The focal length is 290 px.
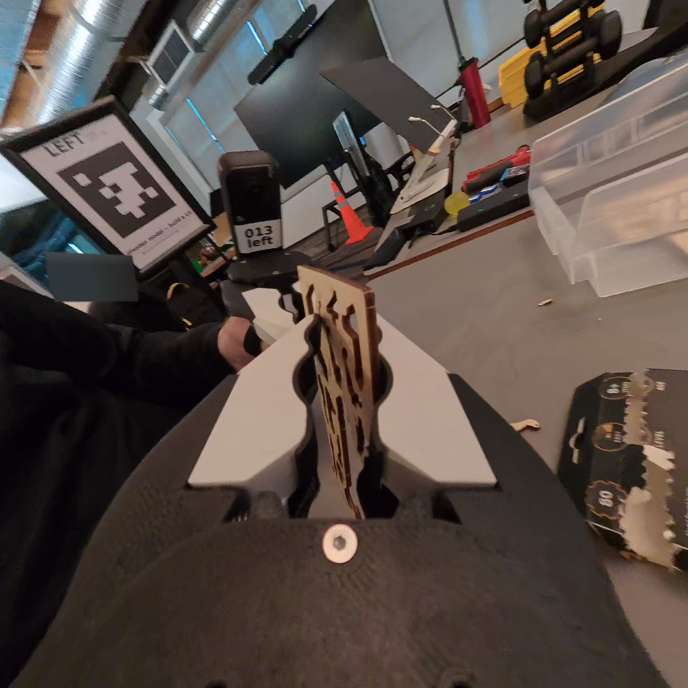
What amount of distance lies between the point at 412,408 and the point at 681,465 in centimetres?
14.6

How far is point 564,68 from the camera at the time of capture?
0.694m

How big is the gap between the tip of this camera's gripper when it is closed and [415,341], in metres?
0.215

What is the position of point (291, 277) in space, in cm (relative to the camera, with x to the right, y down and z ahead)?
(-4.4, -5.6, 24.3)

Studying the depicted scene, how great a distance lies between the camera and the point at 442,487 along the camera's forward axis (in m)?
0.062

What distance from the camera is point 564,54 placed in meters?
0.686

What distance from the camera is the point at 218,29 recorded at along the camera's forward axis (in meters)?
3.522

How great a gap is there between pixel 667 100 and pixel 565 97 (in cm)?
61.9

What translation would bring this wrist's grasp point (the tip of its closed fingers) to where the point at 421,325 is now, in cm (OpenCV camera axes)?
(9.8, -0.8, 21.4)

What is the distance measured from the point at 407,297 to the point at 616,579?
359mm

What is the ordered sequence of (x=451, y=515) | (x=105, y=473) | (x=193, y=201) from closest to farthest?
(x=451, y=515) → (x=105, y=473) → (x=193, y=201)

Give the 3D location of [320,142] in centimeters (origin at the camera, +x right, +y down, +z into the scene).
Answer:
(-26.7, -225.8, 323.3)

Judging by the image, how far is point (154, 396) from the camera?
36.2 cm

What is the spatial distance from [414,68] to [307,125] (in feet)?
6.059

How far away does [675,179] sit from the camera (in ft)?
0.599

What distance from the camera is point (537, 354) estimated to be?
0.247 metres

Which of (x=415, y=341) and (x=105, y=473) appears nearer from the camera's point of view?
(x=105, y=473)

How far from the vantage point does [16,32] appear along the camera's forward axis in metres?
2.231

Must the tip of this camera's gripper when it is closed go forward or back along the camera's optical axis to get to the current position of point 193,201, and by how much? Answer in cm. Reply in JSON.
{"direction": "forward", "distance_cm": 58.9}

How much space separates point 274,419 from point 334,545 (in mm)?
35

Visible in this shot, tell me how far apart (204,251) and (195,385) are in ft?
8.801

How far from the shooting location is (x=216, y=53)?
414.0 centimetres

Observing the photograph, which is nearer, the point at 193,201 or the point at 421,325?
the point at 421,325

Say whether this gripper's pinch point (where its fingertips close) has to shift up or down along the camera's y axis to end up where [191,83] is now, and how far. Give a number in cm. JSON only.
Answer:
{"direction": "up", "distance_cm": 396.1}

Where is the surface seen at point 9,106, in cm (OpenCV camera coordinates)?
(-373.5, -265.8, 322.6)

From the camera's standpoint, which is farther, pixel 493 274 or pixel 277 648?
pixel 493 274

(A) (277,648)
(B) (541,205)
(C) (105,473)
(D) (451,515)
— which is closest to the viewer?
(A) (277,648)
